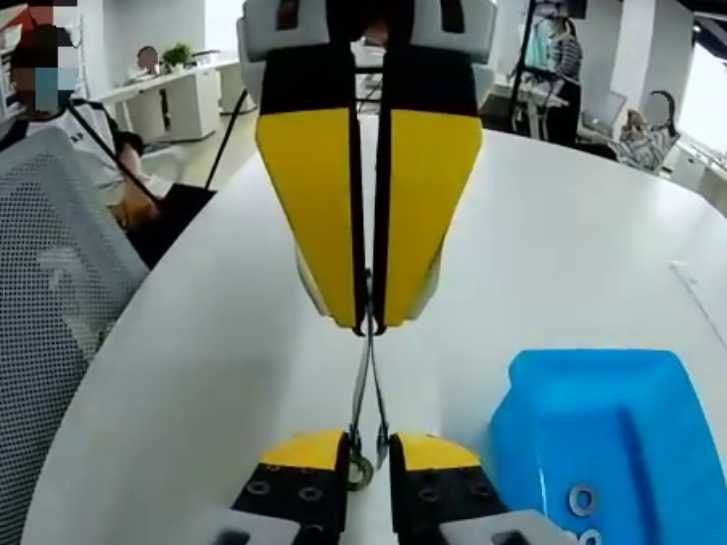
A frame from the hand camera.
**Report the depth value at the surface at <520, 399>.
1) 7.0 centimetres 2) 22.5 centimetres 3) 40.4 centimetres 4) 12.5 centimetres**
4

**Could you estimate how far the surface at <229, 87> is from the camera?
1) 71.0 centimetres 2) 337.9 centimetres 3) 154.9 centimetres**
2

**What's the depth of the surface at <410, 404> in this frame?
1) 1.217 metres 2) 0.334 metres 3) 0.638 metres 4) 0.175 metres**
4

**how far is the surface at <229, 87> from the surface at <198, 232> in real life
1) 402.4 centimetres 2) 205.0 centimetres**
1

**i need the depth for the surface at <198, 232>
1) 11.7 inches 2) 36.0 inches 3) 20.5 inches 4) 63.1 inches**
1

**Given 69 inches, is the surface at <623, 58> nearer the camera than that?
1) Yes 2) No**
2

